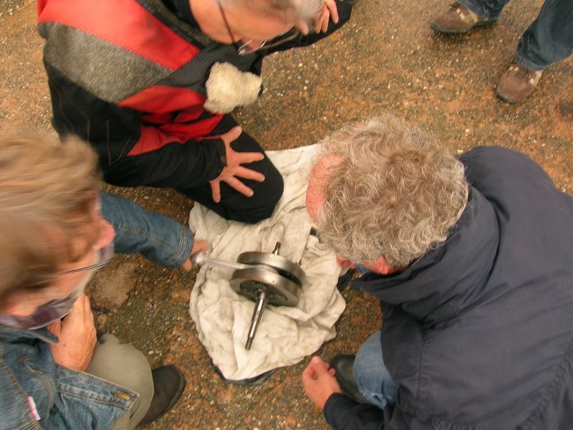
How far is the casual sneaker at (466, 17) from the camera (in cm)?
206.4
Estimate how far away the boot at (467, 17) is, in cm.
206.4
